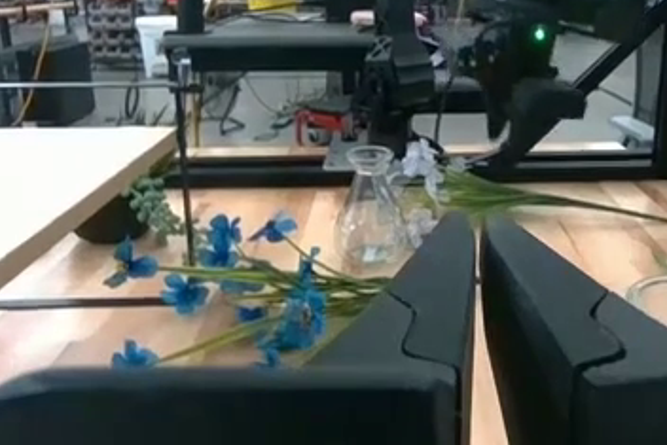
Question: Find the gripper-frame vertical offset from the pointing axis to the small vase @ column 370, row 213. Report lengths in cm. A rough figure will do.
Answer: 20 cm down

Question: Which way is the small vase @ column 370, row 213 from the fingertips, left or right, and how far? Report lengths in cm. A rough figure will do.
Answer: 6 cm to the left

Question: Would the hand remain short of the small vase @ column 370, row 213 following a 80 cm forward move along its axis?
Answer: no

